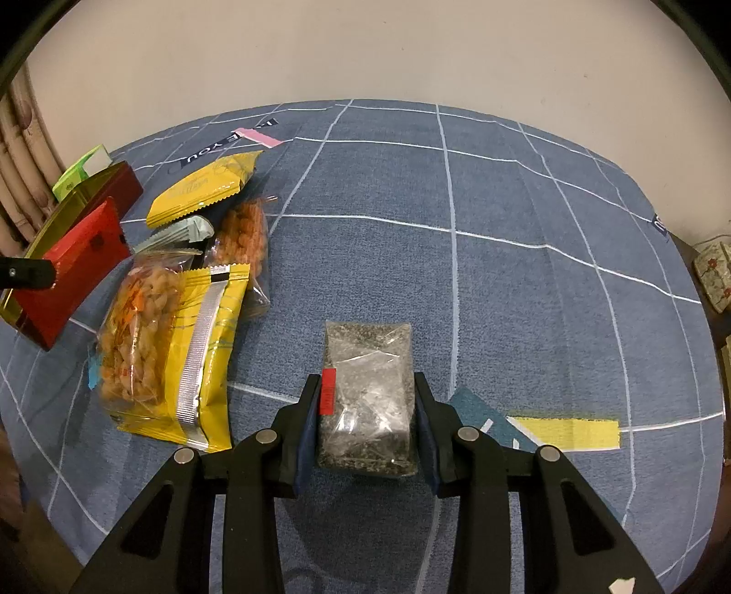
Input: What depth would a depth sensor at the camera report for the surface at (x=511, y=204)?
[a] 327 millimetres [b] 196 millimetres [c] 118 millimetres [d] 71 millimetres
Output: b
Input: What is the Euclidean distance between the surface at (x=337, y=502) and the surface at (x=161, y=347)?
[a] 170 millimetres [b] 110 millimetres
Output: b
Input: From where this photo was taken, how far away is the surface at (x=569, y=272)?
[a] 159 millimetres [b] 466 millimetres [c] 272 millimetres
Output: a
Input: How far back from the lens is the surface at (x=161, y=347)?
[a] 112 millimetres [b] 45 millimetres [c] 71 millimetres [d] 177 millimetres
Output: a
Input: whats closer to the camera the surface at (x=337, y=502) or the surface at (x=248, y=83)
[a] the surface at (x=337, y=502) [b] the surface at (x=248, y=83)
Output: a
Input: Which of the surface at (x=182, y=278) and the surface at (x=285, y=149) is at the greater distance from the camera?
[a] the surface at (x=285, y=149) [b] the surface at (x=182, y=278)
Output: a
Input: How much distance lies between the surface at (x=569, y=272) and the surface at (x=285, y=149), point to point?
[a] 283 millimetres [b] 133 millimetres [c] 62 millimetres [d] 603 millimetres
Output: a
